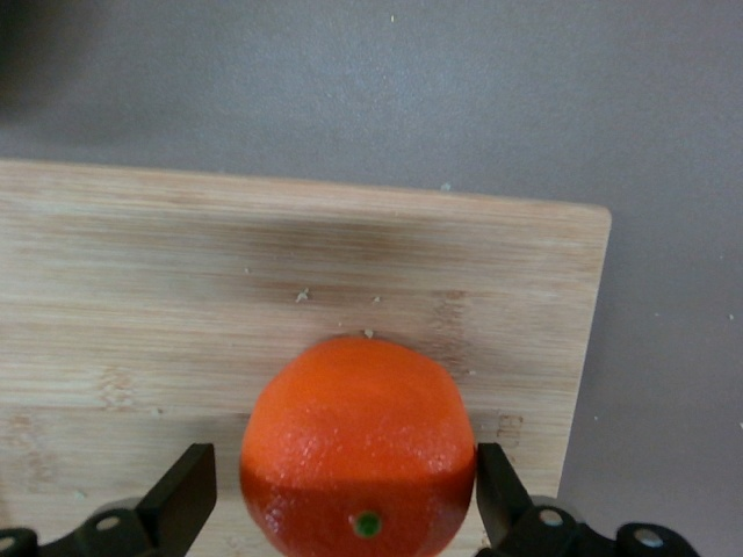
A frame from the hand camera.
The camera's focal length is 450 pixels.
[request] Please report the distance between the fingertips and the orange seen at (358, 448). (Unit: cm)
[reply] 4.7 cm.
